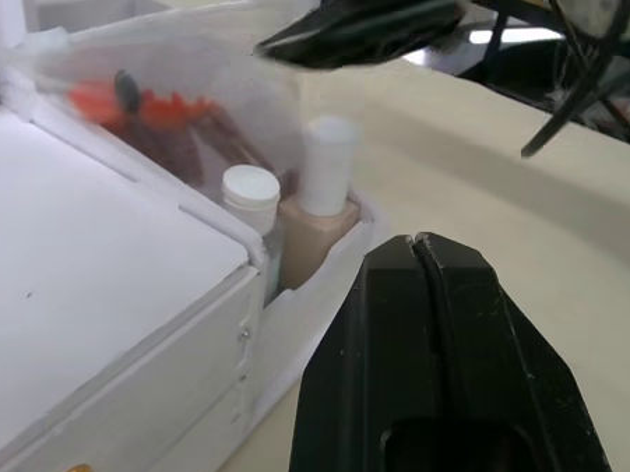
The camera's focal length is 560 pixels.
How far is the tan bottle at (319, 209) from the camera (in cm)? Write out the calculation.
True span ≈ 7.2 cm
Edges: (318, 119), (320, 266)
Apparent span = √((320 − 318)² + (266 − 119)²) = 147 px
Depth = focal length × true span ÷ apparent span = 560 × 7.2 ÷ 147 = 27.4 cm
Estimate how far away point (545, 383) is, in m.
0.062
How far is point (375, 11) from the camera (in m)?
0.196
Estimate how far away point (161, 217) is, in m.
0.179
